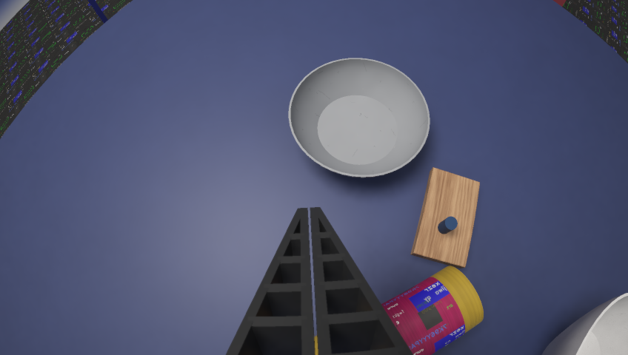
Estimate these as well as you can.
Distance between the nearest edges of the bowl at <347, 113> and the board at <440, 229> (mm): 22
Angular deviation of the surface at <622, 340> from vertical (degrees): 26
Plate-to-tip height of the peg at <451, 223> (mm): 16
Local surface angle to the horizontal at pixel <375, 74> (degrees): 56
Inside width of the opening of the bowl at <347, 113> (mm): 107
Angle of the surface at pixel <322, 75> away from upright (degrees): 28
